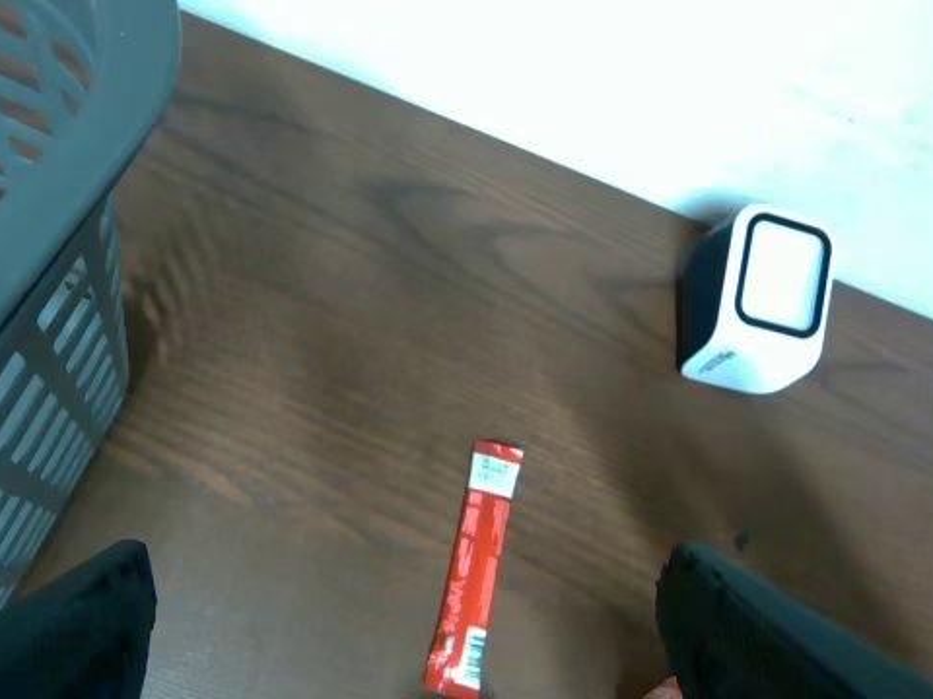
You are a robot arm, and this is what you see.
> Is the red packet beyond where the jaws end up after a 40 cm advance along their pointing direction? Return JSON.
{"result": false}
> Could you work out how far sideways the hand needs to shift to line up with the red packet? Answer in cm. Return JSON. Count right as positive.
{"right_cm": 3.0}
> Looking at the wrist camera feed, what's the up/down separation between the red packet and the gripper's pointing line? Answer in cm. Return JSON. Count up as positive.
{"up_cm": -26.5}
